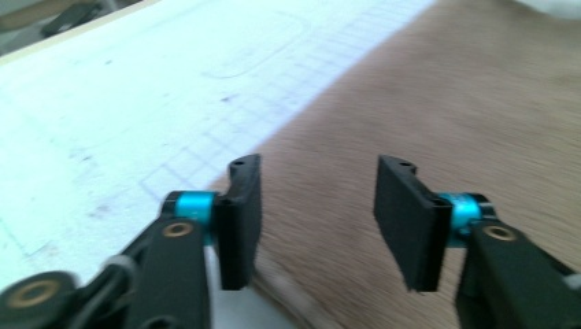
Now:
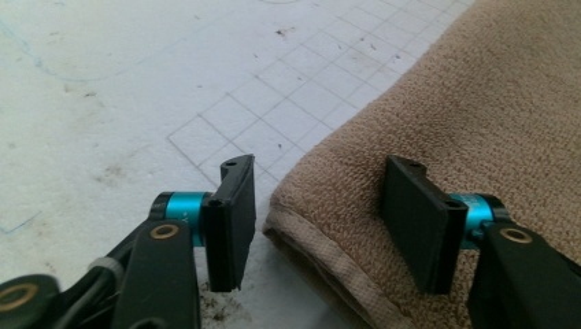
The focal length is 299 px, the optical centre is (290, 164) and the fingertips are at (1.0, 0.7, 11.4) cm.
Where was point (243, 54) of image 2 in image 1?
[197, 118]
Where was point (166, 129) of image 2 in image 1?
[139, 177]
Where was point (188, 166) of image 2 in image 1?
[154, 200]
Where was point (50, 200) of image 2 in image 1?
[58, 232]
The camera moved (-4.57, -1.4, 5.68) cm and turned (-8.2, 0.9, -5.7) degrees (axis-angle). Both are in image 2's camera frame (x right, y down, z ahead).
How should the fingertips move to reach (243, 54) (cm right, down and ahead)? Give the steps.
In image 1: (197, 118)
Lens distortion: small
Corrected for the turn = (197, 118) rotated by (8.2, -0.9, 5.7) degrees = (196, 63)
Shift in x = 196 − 243 = -47 px
Pixels from centre = 196 − 290 = -94 px
Depth = (focal length × move right − pixels from centre × move ahead) / shift = (299 × (-4.57) − (-94) × 5.68) / (-47) = (-1366.43 − (-533.92)) / (-47) = -832.51 / (-47) = 17.7 cm
Right of the camera = (x − centre x) × depth / focal length = (243 − 290) × 17.7 / 299 = -2.8 cm
Down from the camera = (y − centre y) × depth / focal length = (54 − 164) × 17.7 / 299 = -6.5 cm
From the fingertips = (right, down, depth) − fingertips = (-2.8, -6.5, 17.7) − (1.0, 0.7, 11.4) = (-3.8, -7.2, 6.3) cm
Is that point where the fingertips would close? no
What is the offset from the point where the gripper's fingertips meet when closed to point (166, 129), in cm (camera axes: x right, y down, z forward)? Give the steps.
In image 1: (139, 177)
Lens distortion: small
Corrected for the turn = (139, 177) rotated by (8.2, -0.9, 5.7) degrees = (133, 119)
Shift in x = 133 − 166 = -33 px
Pixels from centre = 133 − 290 = -157 px
Depth = (focal length × move right − pixels from centre × move ahead) / shift = (299 × (-4.57) − (-157) × 5.68) / (-33) = (-1366.43 − (-891.76)) / (-33) = -474.67 / (-33) = 14.4 cm
Right of the camera = (x − centre x) × depth / focal length = (166 − 290) × 14.4 / 299 = -6.0 cm
Down from the camera = (y − centre y) × depth / focal length = (129 − 164) × 14.4 / 299 = -1.7 cm
From the fingertips = (right, down, depth) − fingertips = (-6.0, -1.7, 14.4) − (1.0, 0.7, 11.4) = (-7.0, -2.4, 3.0) cm
Is that point where the fingertips would close? no
